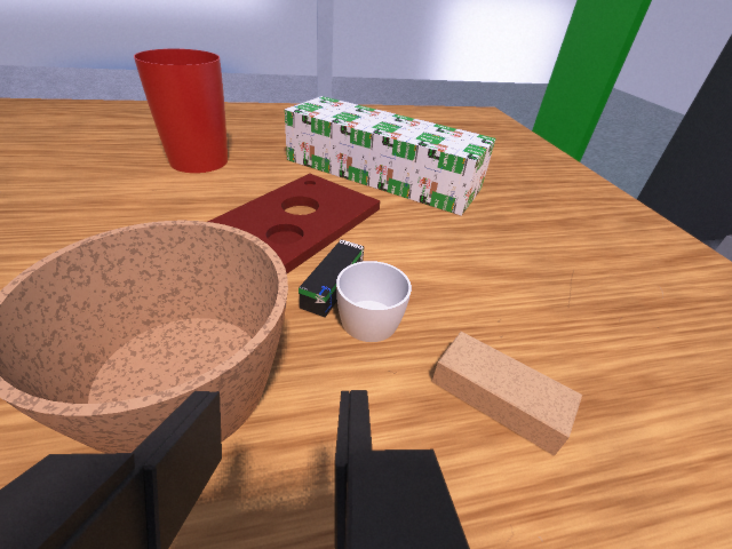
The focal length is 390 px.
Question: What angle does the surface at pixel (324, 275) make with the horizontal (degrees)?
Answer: 0

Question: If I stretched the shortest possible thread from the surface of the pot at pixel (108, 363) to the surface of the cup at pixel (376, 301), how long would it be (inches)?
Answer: 1.6

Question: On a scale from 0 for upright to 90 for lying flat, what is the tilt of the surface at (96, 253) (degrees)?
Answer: 8

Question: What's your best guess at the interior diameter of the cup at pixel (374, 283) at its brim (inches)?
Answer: 1.8

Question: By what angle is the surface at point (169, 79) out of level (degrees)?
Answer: 88

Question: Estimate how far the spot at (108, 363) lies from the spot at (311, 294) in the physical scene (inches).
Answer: 4.9

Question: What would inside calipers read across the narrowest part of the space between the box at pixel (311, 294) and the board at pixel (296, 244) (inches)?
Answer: 0.8

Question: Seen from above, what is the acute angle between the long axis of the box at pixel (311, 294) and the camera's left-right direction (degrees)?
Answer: 67

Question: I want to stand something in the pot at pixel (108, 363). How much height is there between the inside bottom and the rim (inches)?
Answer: 2.5

